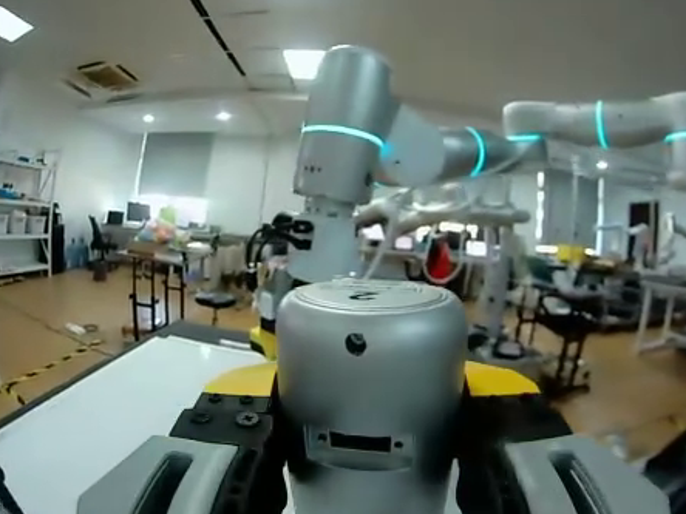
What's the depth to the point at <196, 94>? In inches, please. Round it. That's 140 in.
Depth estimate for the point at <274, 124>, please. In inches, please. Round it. It's about 178 in away.
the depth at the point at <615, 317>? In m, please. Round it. The point at <615, 317> sits about 3.08 m away.
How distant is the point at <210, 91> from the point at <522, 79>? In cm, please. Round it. That's roughly 367 cm.
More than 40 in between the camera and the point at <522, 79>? yes
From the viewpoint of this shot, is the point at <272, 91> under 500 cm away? yes
